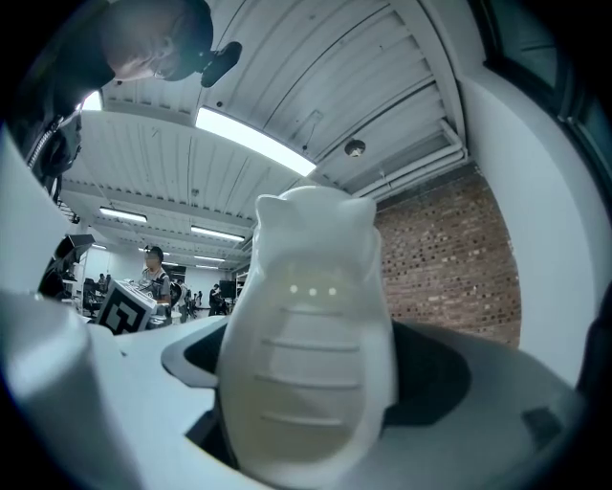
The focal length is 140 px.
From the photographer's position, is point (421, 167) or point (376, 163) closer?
point (421, 167)

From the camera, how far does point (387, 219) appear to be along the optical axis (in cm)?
182.7

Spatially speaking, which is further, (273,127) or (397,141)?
(397,141)

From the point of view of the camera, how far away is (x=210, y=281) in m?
4.63

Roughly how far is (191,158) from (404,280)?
3.03 m

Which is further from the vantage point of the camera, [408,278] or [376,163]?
[376,163]

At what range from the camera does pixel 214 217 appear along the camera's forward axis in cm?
243.4

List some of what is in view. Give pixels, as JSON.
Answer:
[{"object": "soap dish", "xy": [311, 335]}]

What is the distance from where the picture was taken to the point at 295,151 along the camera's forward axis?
3.803 feet

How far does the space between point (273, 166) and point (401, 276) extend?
2108 millimetres

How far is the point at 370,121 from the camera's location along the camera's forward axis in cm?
111.6

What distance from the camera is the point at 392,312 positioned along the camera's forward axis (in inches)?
62.24

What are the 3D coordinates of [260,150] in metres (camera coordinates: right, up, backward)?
(-0.421, 0.860, -1.111)

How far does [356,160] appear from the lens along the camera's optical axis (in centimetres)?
163.1

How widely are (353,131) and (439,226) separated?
142.7 cm

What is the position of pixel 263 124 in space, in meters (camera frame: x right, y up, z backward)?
(-0.438, 1.210, -1.139)

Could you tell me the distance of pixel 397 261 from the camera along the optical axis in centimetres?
165.5

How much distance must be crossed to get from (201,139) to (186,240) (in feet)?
10.72
